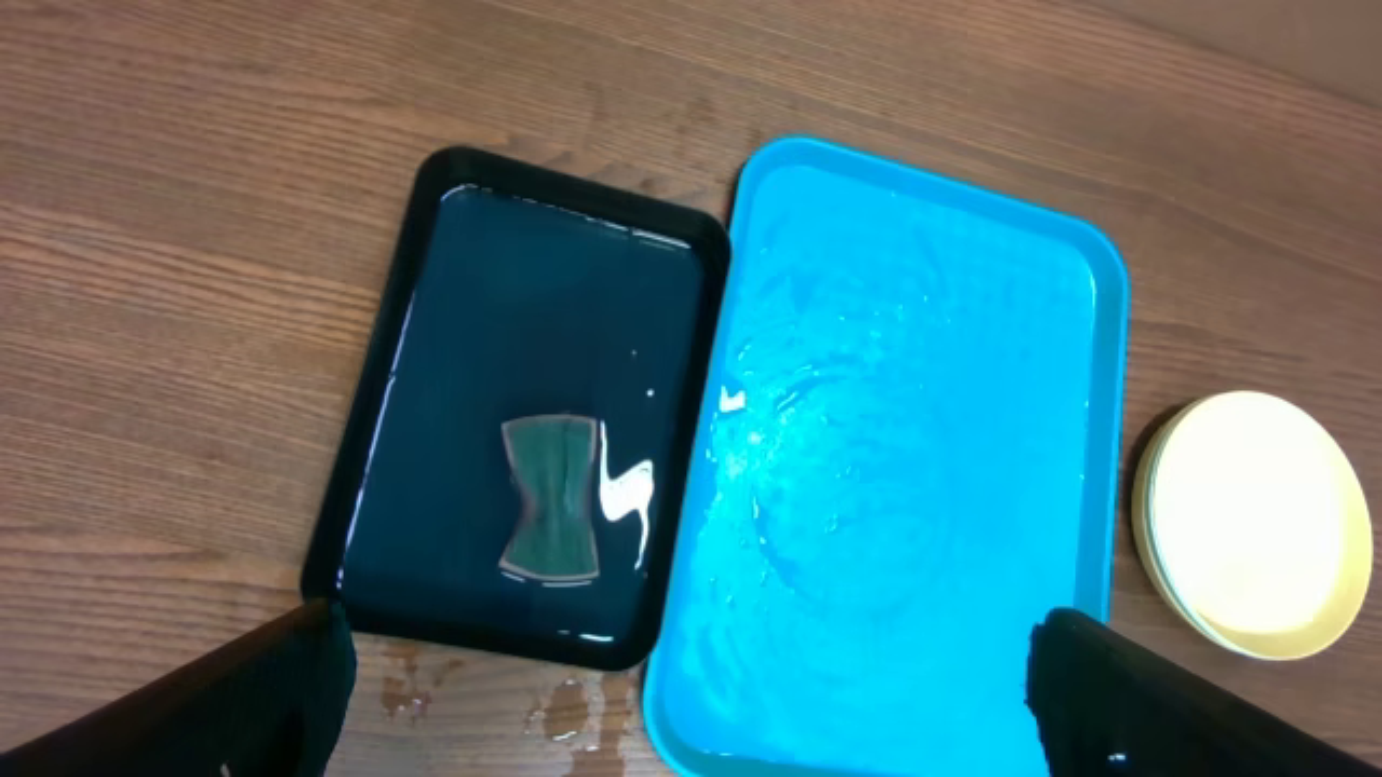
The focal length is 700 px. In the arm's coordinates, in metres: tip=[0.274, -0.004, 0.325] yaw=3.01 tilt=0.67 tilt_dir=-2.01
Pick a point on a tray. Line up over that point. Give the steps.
Tray: pixel (895, 529)
Going straight down, the gripper lands at: (562, 544)
Offset right in the image ~ 0.215 m
Offset up in the image ~ 0.009 m
Image right, in the arm's axes = (cos(yaw), sin(yaw)) = (cos(3.01), sin(3.01)) = (-0.991, 0.131)
Image up, in the arm's axes = (-sin(yaw), cos(yaw)) = (-0.131, -0.991)
Move = offset right * image right + offset up * image up = 0.215 * (-0.991, 0.131) + 0.009 * (-0.131, -0.991) = (-0.214, 0.019) m
New position = tip + move = (0.274, -0.004) + (-0.214, 0.019) = (0.060, 0.015) m
Distance to move = sqrt((-0.214)**2 + 0.019**2) = 0.215 m
Lined up before moving (within 0.02 m)? 0.215 >= 0.02, so no
